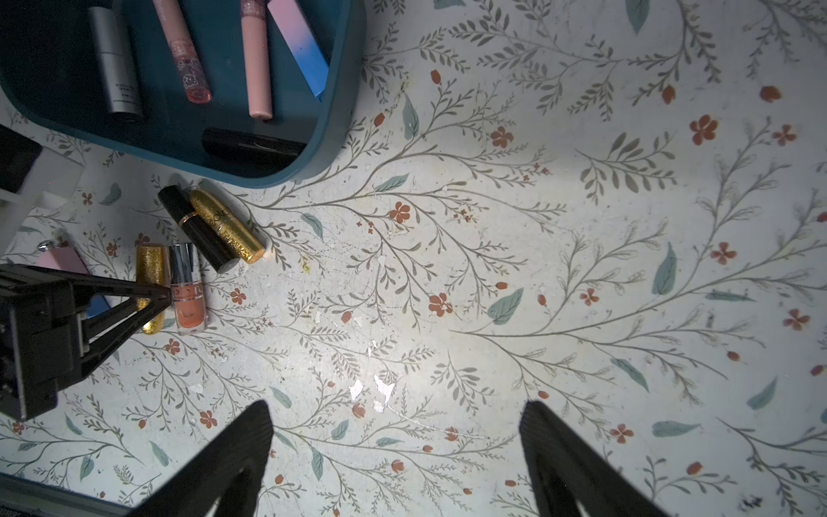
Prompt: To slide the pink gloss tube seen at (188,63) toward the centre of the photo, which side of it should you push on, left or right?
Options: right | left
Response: left

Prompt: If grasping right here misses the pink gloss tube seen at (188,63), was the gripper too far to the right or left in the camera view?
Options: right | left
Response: right

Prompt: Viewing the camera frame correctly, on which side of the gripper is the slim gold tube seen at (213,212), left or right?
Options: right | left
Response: left

